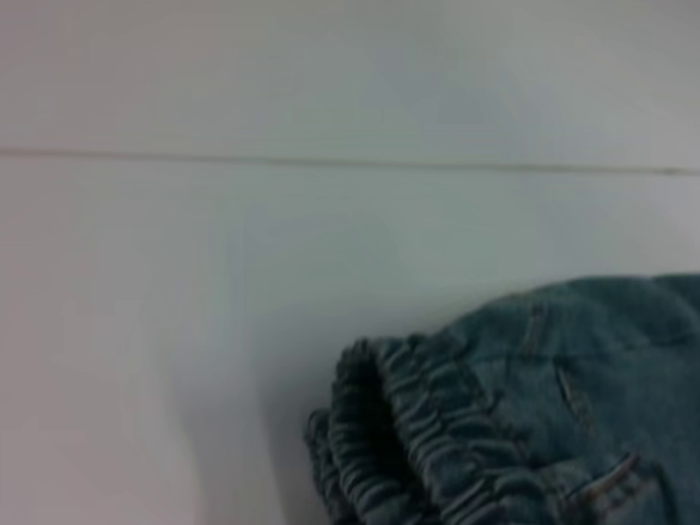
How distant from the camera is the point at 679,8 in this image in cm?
78.4

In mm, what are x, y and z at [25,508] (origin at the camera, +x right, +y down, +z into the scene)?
(-97, 74, 219)

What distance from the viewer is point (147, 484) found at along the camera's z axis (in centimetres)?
23.6

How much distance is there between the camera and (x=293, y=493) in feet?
0.823

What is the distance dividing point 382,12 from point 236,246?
0.956 feet

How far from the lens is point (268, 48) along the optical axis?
454mm

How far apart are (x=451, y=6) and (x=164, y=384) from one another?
43.9 cm

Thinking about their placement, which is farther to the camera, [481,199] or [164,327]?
[481,199]

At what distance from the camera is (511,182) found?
43.7 cm

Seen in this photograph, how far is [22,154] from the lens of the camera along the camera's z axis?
0.321 metres

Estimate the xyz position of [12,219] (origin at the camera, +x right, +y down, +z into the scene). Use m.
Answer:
(-0.136, -0.017, 0.295)

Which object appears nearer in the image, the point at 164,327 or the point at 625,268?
the point at 164,327

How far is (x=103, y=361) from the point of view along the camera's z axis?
26.3 cm

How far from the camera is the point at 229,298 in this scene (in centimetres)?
30.3

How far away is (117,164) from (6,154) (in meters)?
0.046

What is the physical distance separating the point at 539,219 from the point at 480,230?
0.153 ft

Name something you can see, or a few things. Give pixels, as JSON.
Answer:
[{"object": "waist", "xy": [415, 450]}]
